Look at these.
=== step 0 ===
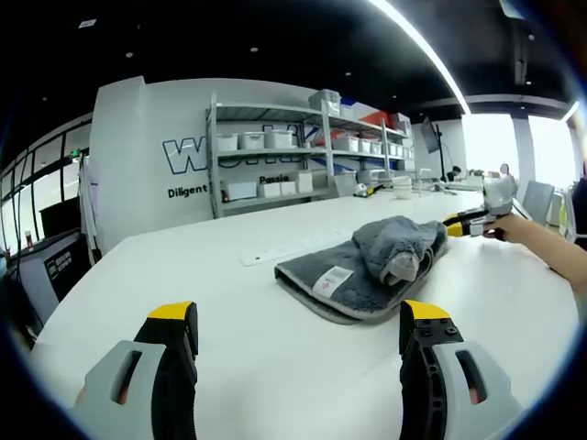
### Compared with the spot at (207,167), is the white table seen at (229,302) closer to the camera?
yes

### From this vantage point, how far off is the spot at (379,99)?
The camera is 3.55 metres from the spot at (379,99).

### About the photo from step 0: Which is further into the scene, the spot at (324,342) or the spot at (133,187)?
I think the spot at (133,187).

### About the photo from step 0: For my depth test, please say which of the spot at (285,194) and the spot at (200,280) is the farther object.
It would be the spot at (285,194).

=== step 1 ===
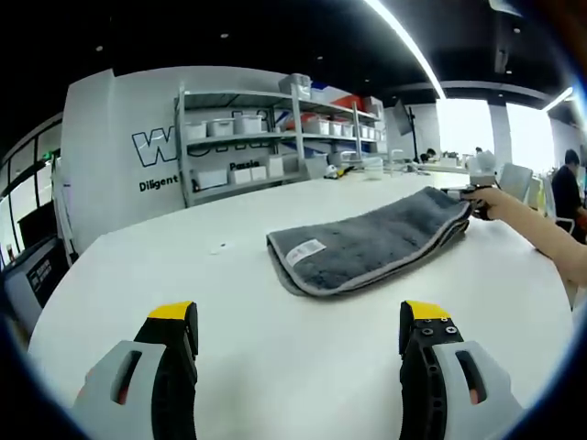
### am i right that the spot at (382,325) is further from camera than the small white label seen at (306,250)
no

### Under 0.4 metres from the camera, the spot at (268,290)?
yes

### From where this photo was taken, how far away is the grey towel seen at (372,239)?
Approximately 0.25 metres.

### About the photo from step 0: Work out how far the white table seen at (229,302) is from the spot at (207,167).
The distance is about 2.39 metres.

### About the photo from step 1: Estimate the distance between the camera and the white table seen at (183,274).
The depth is 0.25 metres.

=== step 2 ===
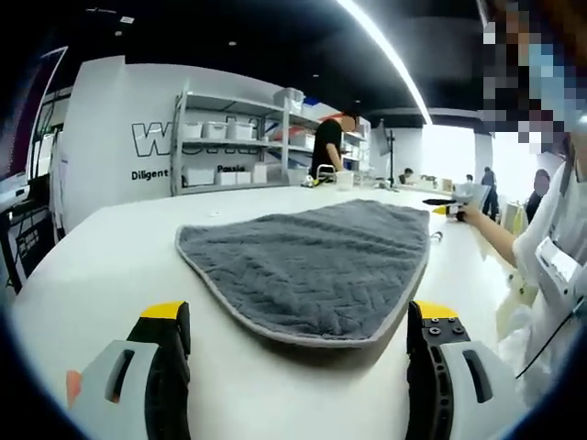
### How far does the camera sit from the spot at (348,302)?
Its depth is about 0.14 metres.

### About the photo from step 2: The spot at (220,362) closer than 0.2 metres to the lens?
yes

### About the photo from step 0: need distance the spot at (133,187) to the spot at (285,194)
Looks like 1.94 metres.

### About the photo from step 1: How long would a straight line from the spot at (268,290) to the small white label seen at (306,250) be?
I get 0.07 metres.

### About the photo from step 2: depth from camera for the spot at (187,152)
Somewhere near 2.22 metres.

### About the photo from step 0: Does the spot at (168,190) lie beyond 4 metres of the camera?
no

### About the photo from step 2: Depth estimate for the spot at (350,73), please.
Estimated at 2.76 metres.

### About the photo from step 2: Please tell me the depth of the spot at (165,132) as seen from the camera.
Somewhere near 1.93 metres.

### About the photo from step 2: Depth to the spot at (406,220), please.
The camera is 0.42 metres from the spot at (406,220).

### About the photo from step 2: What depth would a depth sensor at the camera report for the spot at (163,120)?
Maybe 1.85 metres.

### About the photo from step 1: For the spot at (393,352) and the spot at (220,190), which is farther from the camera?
That's the spot at (220,190).

